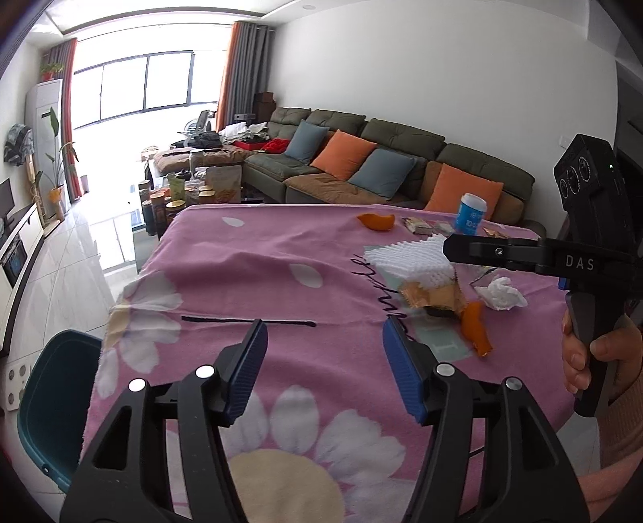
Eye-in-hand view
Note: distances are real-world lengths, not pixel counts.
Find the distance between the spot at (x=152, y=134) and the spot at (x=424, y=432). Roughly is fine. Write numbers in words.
Five hundred nine centimetres.

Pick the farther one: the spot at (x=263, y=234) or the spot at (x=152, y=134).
The spot at (x=152, y=134).

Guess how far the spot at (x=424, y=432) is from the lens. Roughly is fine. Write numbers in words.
Thirteen centimetres.

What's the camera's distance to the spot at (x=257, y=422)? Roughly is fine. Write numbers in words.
Thirteen centimetres.

